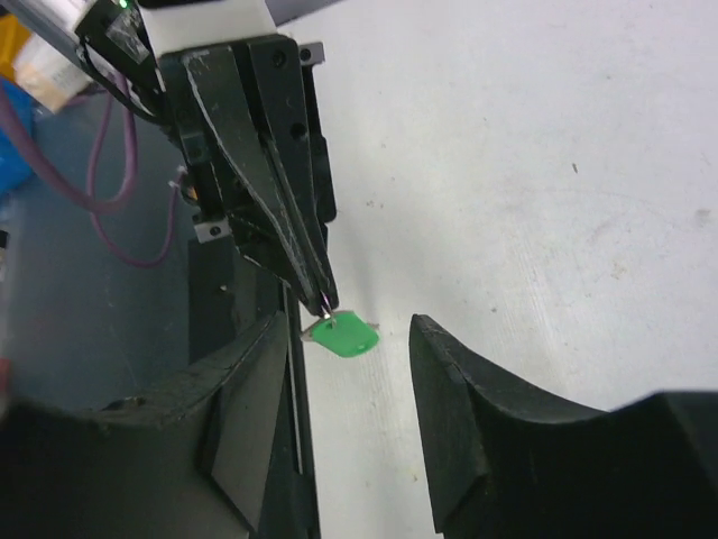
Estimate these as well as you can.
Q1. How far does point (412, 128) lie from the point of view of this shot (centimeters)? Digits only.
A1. 57.2

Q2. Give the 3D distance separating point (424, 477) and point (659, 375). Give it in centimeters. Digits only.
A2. 24.0

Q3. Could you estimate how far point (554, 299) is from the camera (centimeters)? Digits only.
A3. 45.2

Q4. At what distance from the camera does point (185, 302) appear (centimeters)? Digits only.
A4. 59.5

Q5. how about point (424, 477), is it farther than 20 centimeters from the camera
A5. Yes.

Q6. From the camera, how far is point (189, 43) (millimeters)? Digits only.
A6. 194

